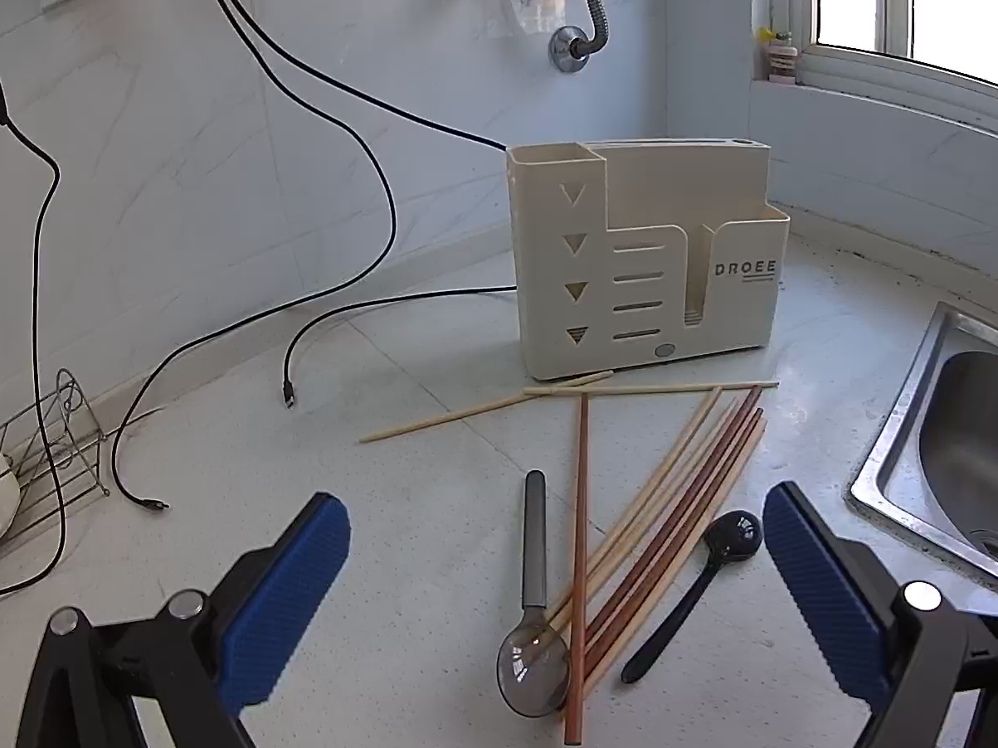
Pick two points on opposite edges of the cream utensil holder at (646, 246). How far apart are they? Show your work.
Physical size: about 17.4 cm
Edge pixels: (643, 140), (661, 360)
Size in pixels = sqrt((661 - 643)^2 + (360 - 140)^2) = 221 px
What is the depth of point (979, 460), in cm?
43.5
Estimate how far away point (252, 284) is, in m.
0.444
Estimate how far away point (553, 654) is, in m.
0.206
